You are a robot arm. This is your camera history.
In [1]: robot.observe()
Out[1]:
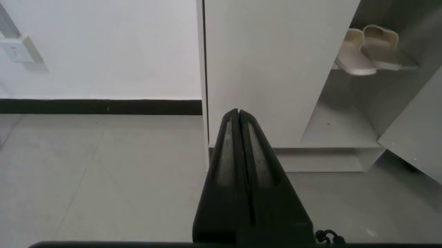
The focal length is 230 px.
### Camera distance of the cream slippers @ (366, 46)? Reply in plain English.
It's roughly 0.554m from the lens.

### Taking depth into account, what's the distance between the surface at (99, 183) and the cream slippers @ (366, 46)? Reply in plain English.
It comes to 0.846m.

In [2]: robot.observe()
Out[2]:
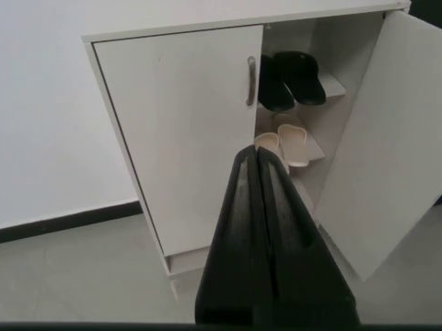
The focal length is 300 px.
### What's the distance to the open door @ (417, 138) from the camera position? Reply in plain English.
0.596m from the camera.

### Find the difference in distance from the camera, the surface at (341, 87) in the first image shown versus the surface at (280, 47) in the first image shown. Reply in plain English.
0.388m farther.

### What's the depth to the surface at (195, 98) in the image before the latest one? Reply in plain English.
Roughly 0.858m.

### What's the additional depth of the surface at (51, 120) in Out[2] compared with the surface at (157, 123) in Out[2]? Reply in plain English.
About 0.277m further away.

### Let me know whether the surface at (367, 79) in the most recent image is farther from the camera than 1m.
no

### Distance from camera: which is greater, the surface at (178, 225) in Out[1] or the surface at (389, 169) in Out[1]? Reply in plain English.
It would be the surface at (389, 169) in Out[1].

